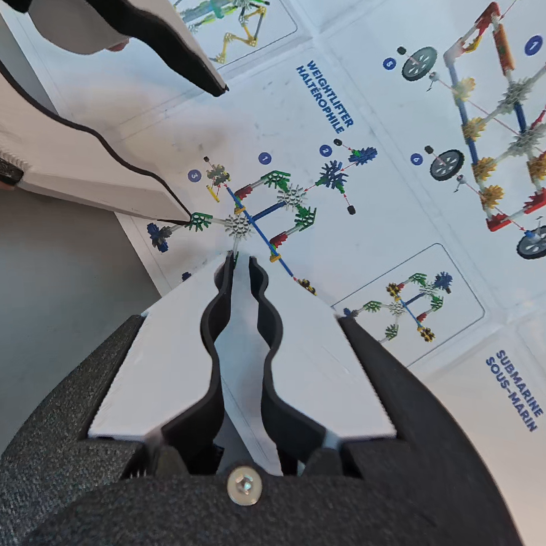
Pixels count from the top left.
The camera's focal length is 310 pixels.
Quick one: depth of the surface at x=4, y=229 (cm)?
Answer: ~14.1cm
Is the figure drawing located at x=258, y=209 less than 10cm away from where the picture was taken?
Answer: no
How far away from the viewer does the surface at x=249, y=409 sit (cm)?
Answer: ~14.4cm
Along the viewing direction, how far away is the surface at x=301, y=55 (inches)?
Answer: ~7.1in
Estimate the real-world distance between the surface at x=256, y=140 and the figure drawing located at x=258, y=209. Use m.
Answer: ~0.038m
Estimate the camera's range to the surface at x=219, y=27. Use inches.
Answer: ~6.9in
